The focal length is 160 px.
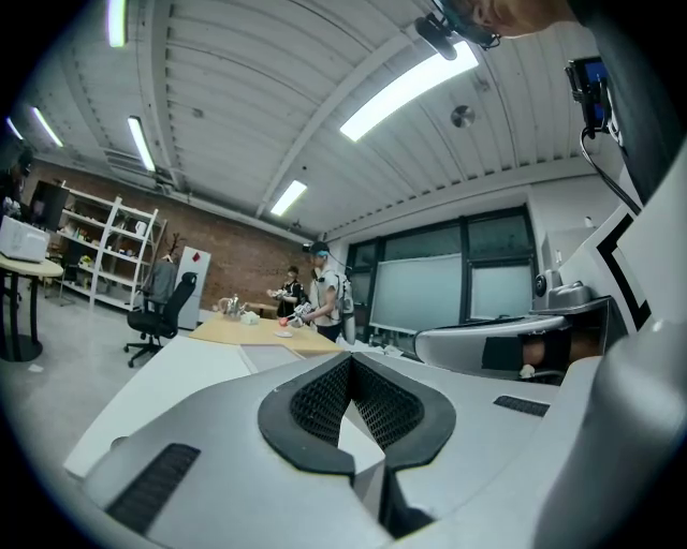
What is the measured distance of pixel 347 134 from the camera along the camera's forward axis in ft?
3.901

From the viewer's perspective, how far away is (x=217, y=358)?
1.705ft

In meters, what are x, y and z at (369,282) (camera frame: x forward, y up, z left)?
(3.190, -0.202, -0.411)

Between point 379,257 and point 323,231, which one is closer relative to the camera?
point 379,257

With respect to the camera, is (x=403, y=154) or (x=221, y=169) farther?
(x=221, y=169)

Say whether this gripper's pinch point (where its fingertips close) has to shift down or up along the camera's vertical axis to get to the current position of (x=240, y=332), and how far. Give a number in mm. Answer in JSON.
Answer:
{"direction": "down", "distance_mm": 366}

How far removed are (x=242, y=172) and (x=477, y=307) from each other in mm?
4078

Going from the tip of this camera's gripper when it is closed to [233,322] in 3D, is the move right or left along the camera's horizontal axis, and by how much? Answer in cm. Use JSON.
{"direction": "left", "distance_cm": 98.6}

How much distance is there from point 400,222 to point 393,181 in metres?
0.754

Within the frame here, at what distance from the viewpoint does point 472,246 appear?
2030 millimetres

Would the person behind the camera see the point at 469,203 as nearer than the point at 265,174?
Yes

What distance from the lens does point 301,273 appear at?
14.160 feet

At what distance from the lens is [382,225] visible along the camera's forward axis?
290.6 centimetres

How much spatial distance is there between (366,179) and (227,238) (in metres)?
3.234

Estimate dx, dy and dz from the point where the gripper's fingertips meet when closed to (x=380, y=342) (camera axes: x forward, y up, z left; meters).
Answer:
(2.676, -1.225, -0.563)

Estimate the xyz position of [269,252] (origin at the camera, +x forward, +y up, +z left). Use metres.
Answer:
(3.804, 0.497, 1.972)

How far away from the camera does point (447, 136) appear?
4.076 ft

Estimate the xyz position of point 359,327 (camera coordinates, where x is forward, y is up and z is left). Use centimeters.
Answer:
(334.9, -117.9, -21.3)

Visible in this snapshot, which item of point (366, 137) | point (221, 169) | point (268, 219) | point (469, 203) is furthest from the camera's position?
point (268, 219)

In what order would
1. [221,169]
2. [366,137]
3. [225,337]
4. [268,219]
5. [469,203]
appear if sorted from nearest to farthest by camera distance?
[225,337] → [366,137] → [469,203] → [221,169] → [268,219]

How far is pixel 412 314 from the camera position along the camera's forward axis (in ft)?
8.047

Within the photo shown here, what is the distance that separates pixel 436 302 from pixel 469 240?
1063mm

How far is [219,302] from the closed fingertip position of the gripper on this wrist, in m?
1.615

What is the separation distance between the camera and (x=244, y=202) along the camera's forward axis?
3.110 meters

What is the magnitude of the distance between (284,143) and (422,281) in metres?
2.773

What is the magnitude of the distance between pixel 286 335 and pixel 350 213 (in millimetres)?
2696

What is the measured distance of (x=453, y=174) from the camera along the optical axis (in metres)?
1.712
